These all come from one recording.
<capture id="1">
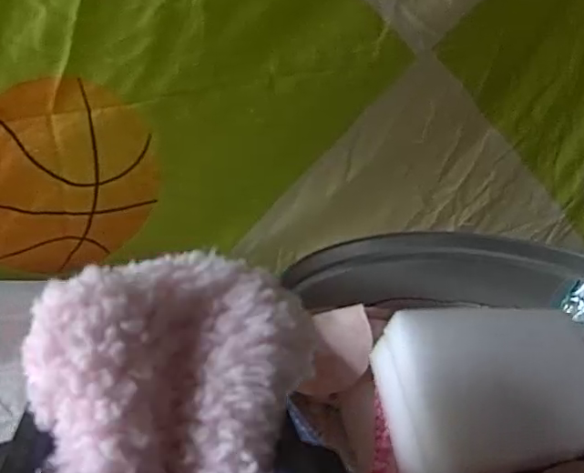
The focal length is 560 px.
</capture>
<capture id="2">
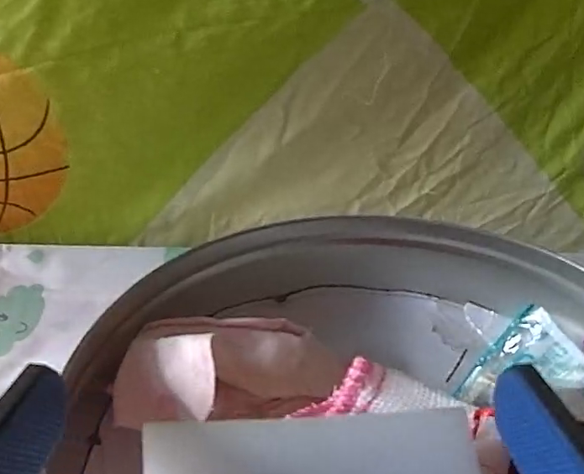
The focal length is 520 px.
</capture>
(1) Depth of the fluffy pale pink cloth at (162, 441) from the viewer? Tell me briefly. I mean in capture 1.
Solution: Roughly 3.5 inches.
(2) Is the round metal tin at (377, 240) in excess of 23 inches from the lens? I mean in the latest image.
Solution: No
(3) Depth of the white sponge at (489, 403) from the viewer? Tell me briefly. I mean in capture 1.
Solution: Looks like 6.4 inches.
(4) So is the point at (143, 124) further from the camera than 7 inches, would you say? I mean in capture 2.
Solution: Yes
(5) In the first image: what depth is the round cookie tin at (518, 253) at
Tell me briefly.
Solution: Roughly 13.9 inches from the viewpoint.
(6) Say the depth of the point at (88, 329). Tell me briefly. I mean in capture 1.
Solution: The camera is 3.7 inches from the point at (88, 329).
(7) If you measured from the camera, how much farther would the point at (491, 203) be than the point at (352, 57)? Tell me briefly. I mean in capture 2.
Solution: 2.8 inches.
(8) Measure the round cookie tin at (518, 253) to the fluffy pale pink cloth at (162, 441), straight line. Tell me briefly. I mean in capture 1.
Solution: My estimate is 12.5 inches.
